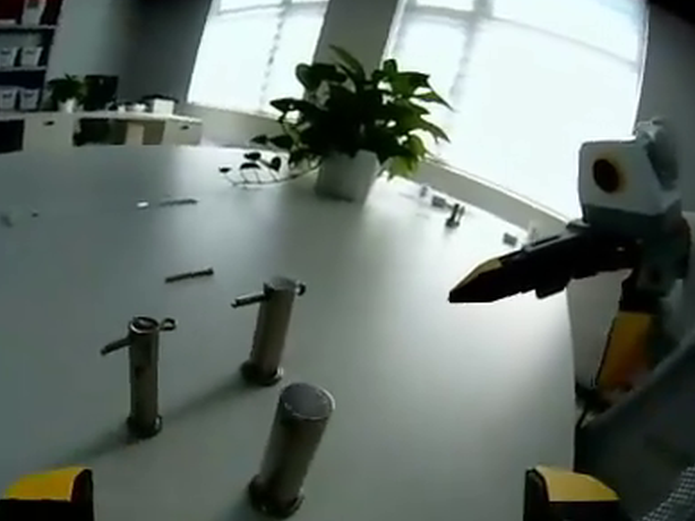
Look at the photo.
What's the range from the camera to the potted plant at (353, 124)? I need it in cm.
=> 79.6cm.
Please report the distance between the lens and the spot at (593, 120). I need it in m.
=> 1.926m.
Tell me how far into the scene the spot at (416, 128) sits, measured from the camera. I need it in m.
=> 0.802m.
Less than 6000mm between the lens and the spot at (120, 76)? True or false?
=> True.
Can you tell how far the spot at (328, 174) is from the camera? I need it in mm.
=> 849mm.
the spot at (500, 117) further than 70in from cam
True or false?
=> True.
